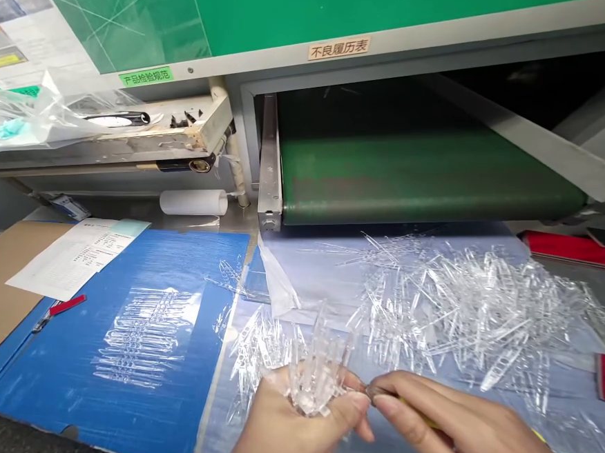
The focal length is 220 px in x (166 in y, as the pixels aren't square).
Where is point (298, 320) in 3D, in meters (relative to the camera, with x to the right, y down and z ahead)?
(-0.006, 0.212, 0.373)

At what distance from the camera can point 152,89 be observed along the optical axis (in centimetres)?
38.3

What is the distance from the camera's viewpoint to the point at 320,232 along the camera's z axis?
526mm

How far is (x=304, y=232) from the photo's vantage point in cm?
52.2

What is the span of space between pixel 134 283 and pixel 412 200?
0.573 metres

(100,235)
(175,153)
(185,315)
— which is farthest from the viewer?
(100,235)

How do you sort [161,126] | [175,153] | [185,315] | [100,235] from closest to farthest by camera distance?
1. [175,153]
2. [161,126]
3. [185,315]
4. [100,235]

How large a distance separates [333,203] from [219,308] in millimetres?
329

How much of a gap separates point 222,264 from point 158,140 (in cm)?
32.6

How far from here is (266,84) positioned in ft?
1.321

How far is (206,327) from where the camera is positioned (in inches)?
13.55

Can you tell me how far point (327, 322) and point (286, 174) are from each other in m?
0.366

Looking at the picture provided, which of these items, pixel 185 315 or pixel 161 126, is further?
pixel 185 315

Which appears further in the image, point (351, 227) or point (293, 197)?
point (351, 227)

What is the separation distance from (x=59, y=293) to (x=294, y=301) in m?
0.519

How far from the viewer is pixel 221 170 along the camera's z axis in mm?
538

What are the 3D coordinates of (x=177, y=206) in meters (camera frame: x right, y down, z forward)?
(-0.309, -0.071, 0.497)

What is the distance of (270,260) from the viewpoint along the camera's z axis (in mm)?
450

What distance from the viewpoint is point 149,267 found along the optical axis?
16.41 inches

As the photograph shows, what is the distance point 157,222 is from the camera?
52.6 centimetres

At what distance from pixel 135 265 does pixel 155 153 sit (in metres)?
0.351

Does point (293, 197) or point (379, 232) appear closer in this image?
point (293, 197)

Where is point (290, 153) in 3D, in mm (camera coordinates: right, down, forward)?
(-28, -216, 512)
